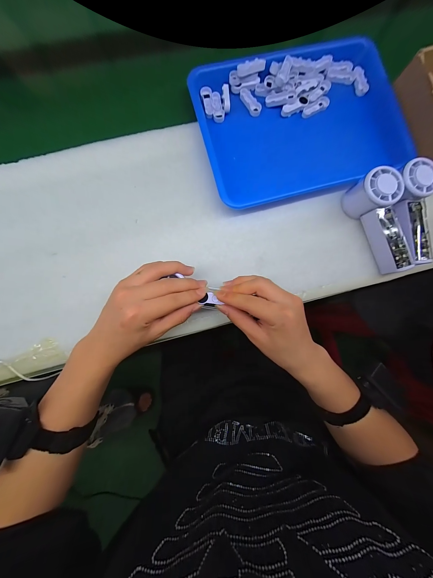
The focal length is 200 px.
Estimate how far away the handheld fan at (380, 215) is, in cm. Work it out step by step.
Edge pixels: (372, 169), (385, 274)
True size ≈ 16.5 cm
Size in the image = √((385 − 372)² + (274 − 169)²) = 106 px
Distance = focal length × true size / size in the image = 200 × 16.5 / 106 = 31.1 cm
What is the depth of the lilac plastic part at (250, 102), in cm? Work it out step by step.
Edge pixels: (242, 88), (259, 115)
True size ≈ 5.5 cm
Size in the image = √((259 − 242)² + (115 − 88)²) = 32 px
Distance = focal length × true size / size in the image = 200 × 5.5 / 32 = 34.4 cm
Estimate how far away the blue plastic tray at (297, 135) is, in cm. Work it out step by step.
Edge pixels: (203, 141), (395, 96)
True size ≈ 33.0 cm
Size in the image = √((395 − 203)² + (141 − 96)²) = 197 px
Distance = focal length × true size / size in the image = 200 × 33.0 / 197 = 33.5 cm
